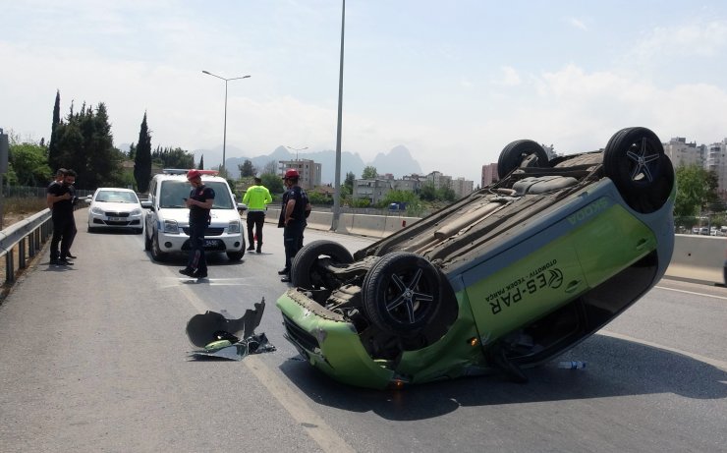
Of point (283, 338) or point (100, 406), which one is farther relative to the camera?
point (283, 338)

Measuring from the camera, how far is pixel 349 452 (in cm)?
394

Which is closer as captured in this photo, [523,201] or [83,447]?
[83,447]

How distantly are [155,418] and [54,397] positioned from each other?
92 centimetres

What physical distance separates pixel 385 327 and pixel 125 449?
1848mm

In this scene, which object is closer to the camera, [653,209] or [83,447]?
[83,447]

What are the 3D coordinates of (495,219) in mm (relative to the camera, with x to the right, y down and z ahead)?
(1109, -58, 5801)

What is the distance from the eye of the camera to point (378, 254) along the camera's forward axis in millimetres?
6230

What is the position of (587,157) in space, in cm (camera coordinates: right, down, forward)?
(224, -69, 689)

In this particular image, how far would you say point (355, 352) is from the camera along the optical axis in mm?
4719

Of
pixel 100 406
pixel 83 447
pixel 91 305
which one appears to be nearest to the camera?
pixel 83 447

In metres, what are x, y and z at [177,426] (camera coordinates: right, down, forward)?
(-1.16, 1.25, 4.32)

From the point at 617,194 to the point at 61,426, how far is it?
4490 mm

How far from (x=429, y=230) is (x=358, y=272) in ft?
3.62

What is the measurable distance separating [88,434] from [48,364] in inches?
74.2

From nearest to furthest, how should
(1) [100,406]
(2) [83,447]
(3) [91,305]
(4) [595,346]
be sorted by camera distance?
1. (2) [83,447]
2. (1) [100,406]
3. (4) [595,346]
4. (3) [91,305]

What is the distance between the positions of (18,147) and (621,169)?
76818 millimetres

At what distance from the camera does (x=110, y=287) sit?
1021cm

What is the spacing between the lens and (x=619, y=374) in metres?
5.82

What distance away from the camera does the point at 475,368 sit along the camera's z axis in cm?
539

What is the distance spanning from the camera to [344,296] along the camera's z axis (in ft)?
17.5

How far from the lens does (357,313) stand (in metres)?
5.07

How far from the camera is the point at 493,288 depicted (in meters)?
5.23
